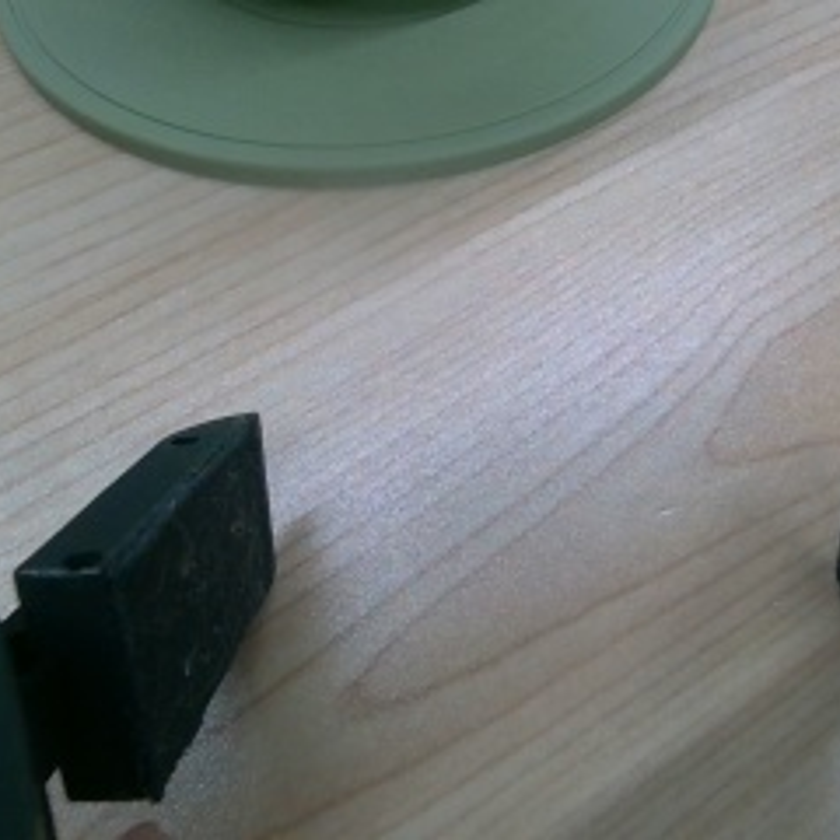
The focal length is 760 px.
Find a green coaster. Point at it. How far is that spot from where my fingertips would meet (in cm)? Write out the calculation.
Where the fingertips would meet: at (544, 471), depth ≈ 11.4 cm
Green coaster: at (351, 106), depth ≈ 14.1 cm
Ahead = object depth − fingertip depth = 14.1 − 11.4 = 2.7 cm
Right of the fingertips ≈ -3.3 cm
Down from the fingertips ≈ -6.6 cm
Straight-line distance = √(ahead² + right² + down²) = √(2.7² + (-3.3)² + (-6.6)²) = 7.9 cm
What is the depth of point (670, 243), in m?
0.13
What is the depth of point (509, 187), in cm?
13.6
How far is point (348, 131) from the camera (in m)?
0.14
